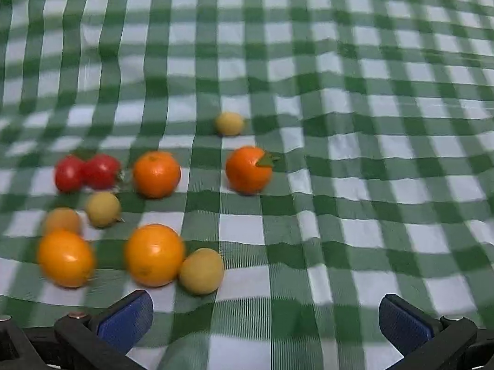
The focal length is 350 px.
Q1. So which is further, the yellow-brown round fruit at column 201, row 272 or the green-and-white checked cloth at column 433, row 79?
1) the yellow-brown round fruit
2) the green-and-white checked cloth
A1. 2)

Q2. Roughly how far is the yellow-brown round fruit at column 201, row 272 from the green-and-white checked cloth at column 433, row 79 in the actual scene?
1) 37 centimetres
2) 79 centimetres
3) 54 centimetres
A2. 1)

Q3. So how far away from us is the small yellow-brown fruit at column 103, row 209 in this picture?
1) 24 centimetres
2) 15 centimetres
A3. 1)

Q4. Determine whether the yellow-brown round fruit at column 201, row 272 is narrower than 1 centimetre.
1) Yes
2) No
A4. 2)

